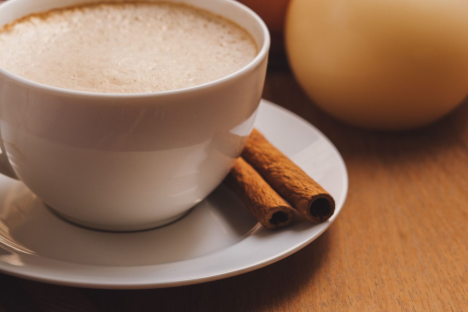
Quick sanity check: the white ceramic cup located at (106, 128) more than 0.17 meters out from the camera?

Yes

